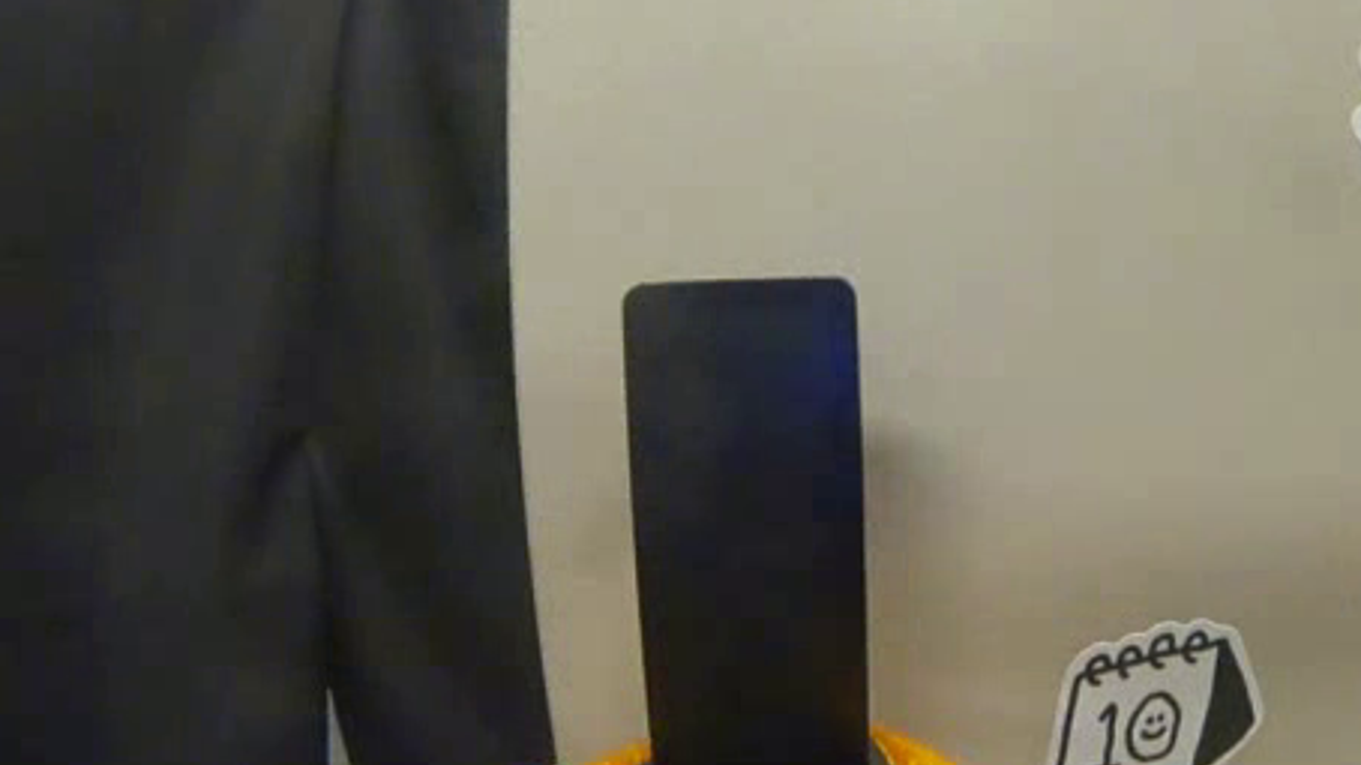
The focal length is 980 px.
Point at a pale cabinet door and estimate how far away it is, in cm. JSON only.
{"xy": [1248, 364], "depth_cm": 15.6}
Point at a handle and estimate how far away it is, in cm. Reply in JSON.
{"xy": [738, 544], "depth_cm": 11.9}
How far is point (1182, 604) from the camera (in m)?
0.154
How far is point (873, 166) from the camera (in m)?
0.154
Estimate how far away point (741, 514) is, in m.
0.119
